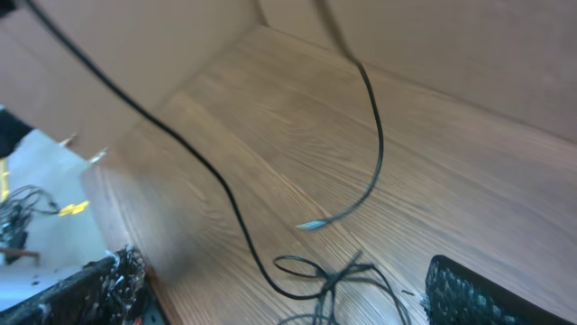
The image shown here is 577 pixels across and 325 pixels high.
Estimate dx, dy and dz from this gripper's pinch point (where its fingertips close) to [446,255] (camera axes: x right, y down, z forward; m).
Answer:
(0.265, 0.120, 0.383)

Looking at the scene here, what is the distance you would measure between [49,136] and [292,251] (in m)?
0.794

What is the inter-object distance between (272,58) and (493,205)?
72.0 cm

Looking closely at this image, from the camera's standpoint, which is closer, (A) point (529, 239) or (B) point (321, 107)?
(A) point (529, 239)

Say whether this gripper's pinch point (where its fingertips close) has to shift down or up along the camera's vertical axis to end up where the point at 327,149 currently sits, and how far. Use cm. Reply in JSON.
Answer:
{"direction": "up", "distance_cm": 6.1}

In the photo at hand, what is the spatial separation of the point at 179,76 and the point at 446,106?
832 mm

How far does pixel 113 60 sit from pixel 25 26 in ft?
0.643

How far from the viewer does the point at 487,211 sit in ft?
1.616

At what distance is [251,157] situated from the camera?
0.735m

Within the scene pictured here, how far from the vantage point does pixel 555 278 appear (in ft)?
1.369

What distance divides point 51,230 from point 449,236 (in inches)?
91.94

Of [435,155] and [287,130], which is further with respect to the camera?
[287,130]

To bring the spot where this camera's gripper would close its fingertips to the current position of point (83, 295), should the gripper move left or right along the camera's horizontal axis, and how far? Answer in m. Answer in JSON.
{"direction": "left", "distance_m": 0.047}

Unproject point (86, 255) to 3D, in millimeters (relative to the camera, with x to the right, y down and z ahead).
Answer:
(-1168, 551, 1695)

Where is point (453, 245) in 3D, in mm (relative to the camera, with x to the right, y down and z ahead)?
(278, 140, 482)

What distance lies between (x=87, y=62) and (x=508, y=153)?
1.043 m

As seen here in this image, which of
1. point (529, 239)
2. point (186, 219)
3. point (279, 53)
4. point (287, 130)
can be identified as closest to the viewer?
point (529, 239)

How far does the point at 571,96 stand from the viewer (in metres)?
0.463

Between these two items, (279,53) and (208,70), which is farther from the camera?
(208,70)

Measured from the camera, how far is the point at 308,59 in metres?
0.879

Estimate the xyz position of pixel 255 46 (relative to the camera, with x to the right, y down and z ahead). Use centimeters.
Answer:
(-10.5, -39.6, 101.2)

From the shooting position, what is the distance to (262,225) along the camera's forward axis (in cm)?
61.8

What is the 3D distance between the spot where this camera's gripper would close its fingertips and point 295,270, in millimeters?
480

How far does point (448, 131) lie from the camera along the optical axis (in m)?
0.599

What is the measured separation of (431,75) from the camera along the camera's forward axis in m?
0.647

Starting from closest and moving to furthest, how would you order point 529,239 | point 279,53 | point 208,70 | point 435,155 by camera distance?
point 529,239
point 435,155
point 279,53
point 208,70

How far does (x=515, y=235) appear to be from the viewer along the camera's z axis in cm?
46.2
